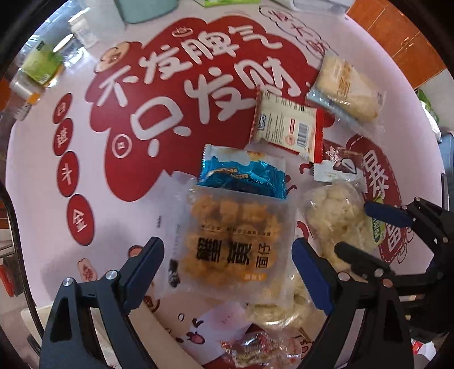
1. How much length does the blue foil packet seen at (241,173) have?
a: 8 cm
b: 4 cm
a
2. Need depth of the blue foil packet seen at (241,173) from the camera.
a: 27 cm
b: 14 cm
b
3. The golden puffed-snack packet seen at (227,241) vs the red-and-white table cover, which is nearer the lens?
a: the golden puffed-snack packet
b: the red-and-white table cover
a
